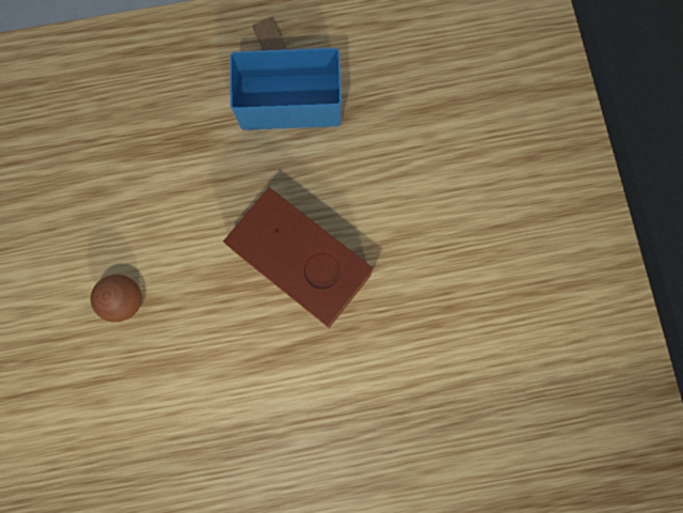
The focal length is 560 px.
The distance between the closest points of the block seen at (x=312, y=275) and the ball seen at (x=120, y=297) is 11.7 centimetres.
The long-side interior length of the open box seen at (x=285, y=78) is 12.9 centimetres.
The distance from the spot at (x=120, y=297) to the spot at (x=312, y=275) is 22.1 centimetres.
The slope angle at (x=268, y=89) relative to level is 0°.
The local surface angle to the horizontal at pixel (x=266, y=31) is 0°.
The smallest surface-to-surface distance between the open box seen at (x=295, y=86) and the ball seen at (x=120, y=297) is 23.3 centimetres.
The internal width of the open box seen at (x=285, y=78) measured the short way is 7.0 centimetres.
